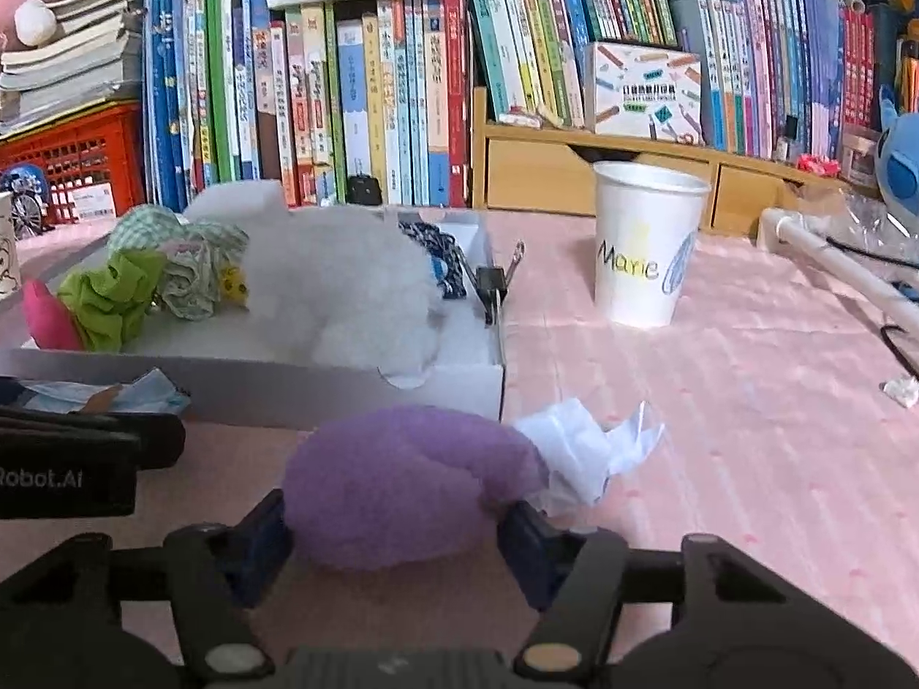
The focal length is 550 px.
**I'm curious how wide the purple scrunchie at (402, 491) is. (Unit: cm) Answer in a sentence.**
To fit around the purple scrunchie at (402, 491), the fingers should spread 3.9 centimetres.

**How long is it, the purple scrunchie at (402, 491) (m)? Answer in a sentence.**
The maximum extent of the purple scrunchie at (402, 491) is roughly 0.064 metres.

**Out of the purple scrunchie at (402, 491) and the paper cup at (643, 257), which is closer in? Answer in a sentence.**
Between the purple scrunchie at (402, 491) and the paper cup at (643, 257), the one more in the foreground is the purple scrunchie.

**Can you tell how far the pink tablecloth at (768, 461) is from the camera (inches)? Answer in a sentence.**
The pink tablecloth at (768, 461) has a depth from the camera of 7.7 inches.

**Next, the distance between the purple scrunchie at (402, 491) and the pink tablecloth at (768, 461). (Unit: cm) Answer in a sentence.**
Taking depth into account, the purple scrunchie at (402, 491) and the pink tablecloth at (768, 461) are 17.9 centimetres apart.

